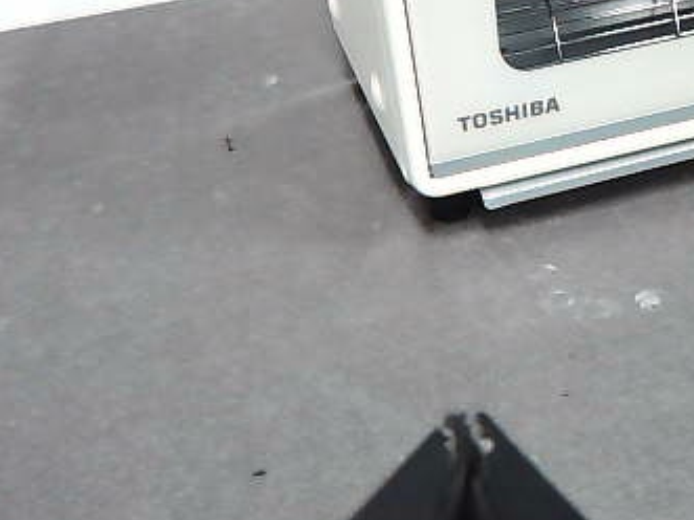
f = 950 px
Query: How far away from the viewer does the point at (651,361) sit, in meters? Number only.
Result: 0.312
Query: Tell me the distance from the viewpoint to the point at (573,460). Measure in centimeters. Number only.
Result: 28.3
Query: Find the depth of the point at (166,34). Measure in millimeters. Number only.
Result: 676
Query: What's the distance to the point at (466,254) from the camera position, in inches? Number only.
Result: 15.2
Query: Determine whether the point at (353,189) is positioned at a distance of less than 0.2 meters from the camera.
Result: No.
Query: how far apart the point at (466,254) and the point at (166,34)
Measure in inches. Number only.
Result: 14.6
